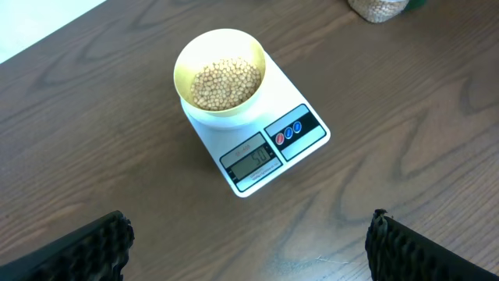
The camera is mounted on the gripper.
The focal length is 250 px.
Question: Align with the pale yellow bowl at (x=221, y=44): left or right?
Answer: left

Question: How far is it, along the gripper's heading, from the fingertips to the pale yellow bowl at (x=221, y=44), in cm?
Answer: 29.5 cm

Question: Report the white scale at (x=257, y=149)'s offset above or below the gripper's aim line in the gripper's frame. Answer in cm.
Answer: 8.8 cm down

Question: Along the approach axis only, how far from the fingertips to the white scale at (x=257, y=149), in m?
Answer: 0.230 m

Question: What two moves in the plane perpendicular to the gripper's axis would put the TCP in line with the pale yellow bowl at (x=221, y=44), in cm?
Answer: 4.2 cm to the left; 3.9 cm up

